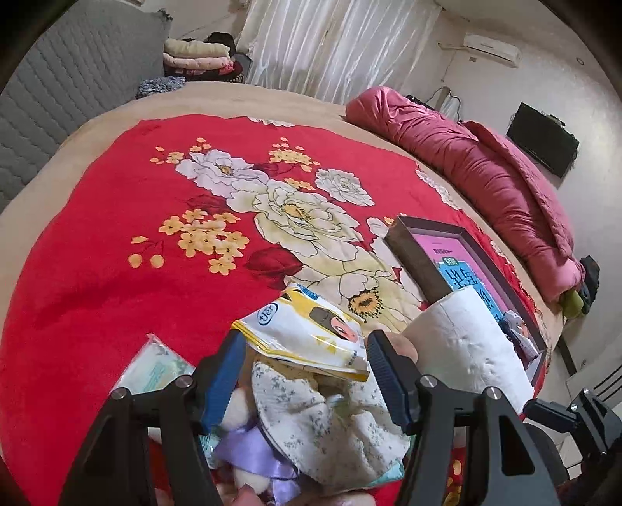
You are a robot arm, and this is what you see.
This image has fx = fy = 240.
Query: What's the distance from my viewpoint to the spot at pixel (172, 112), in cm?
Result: 48.1 centimetres
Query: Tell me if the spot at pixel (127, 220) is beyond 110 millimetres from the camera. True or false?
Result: True
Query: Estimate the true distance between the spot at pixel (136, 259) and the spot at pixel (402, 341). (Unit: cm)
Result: 23.3 centimetres
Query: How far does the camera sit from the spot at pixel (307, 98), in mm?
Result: 1235 millimetres
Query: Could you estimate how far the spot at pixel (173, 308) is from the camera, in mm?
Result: 162 millimetres
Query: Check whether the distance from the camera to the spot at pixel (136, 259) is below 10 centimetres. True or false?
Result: False
